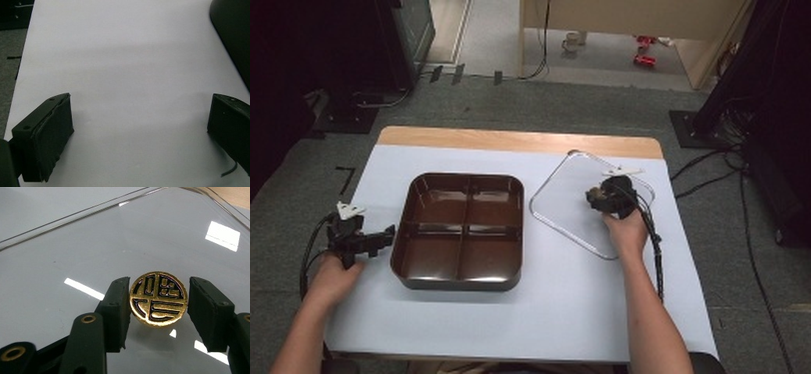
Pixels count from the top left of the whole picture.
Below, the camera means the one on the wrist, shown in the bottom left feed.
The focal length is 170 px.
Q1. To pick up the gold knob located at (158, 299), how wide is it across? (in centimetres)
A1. 3.0 centimetres

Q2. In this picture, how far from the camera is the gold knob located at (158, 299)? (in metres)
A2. 0.091 metres

